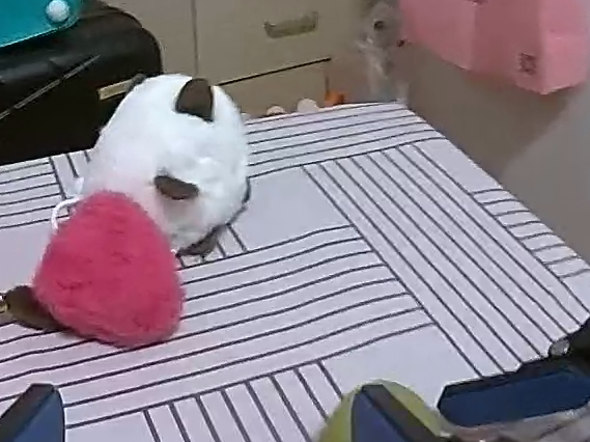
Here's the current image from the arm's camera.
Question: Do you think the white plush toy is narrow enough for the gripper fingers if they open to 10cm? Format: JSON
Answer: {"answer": true}

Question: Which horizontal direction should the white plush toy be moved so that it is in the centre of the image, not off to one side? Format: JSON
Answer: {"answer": "right"}

